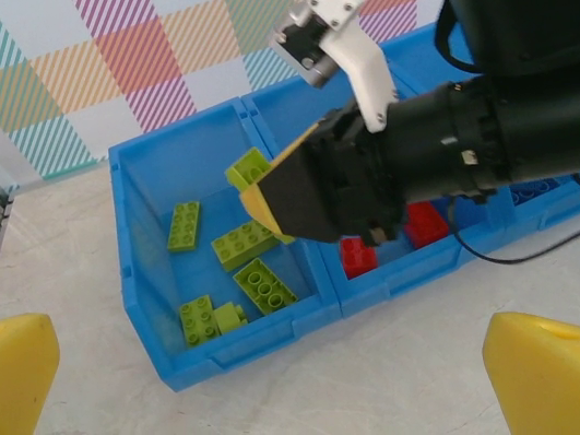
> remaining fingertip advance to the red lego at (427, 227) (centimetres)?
27.5 cm
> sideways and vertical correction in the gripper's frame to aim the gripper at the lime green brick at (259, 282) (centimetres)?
left 0.7 cm, down 19.5 cm
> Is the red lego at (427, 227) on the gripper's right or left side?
right
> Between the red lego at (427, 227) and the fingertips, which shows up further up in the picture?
the red lego at (427, 227)
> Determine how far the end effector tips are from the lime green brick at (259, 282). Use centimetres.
31.7 cm
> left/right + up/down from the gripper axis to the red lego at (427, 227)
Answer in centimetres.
right 15.3 cm, down 15.2 cm
